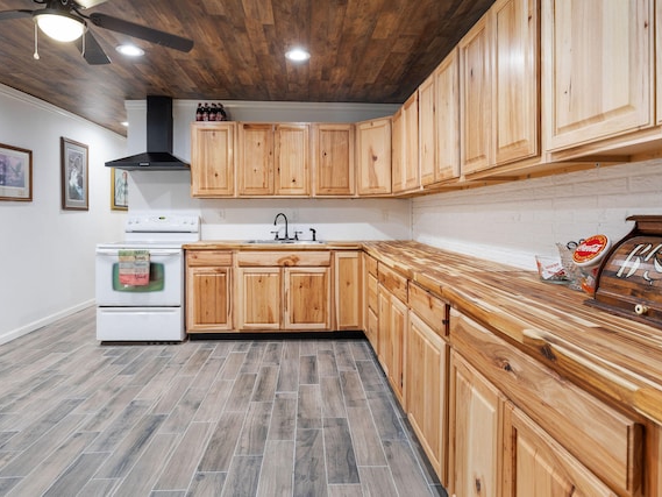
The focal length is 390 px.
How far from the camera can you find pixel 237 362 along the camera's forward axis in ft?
10.8

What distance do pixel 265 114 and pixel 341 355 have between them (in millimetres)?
2689

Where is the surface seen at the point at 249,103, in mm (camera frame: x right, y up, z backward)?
(-889, 1586, -4251)

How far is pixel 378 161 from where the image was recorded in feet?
12.6

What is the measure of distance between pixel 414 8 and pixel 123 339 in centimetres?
364

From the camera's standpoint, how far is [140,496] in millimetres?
1670

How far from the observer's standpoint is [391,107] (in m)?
4.40

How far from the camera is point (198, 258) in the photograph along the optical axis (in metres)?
3.77

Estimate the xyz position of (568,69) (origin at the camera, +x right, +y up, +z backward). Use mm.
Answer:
(742, 560, -1226)

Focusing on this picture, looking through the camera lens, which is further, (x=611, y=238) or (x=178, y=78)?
(x=178, y=78)

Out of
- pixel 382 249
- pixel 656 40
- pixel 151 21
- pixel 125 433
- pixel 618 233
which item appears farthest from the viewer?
pixel 382 249

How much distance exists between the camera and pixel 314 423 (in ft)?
7.47

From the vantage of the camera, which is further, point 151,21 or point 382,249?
point 382,249

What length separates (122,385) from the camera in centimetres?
280

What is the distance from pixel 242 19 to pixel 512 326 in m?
2.46

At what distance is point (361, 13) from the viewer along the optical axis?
2.44 m

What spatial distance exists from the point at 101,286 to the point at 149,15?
2.43 metres

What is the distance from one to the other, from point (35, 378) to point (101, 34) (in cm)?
256

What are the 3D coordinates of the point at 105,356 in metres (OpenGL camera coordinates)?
(-1.97, -0.94, -3.40)

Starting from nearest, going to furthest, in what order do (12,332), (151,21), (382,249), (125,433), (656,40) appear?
(656,40)
(125,433)
(151,21)
(382,249)
(12,332)

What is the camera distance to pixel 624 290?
1064 mm

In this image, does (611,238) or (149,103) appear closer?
(611,238)

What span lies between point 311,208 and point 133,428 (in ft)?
9.10
